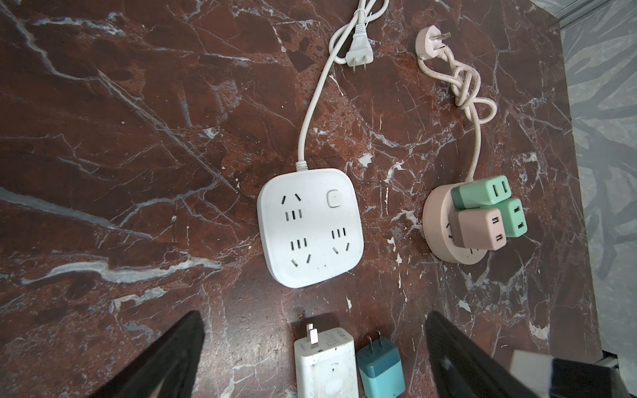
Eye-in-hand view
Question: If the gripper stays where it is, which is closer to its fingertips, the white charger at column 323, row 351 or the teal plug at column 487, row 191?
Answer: white charger

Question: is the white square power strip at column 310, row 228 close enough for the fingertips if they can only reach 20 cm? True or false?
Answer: true

